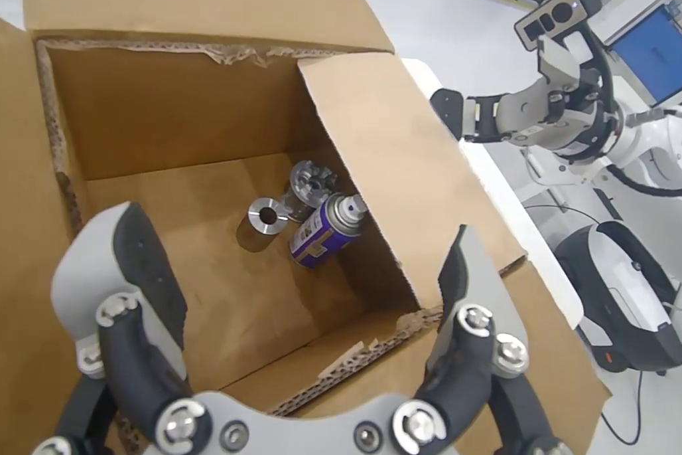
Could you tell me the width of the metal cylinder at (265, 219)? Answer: Around 3.5 cm, I'd say.
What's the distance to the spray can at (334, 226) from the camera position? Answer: About 26.7 cm.
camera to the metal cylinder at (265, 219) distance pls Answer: I'd say 31.2 cm.
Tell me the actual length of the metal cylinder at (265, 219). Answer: I'd guess 6.0 cm.
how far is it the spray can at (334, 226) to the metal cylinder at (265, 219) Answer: Roughly 7.7 cm.
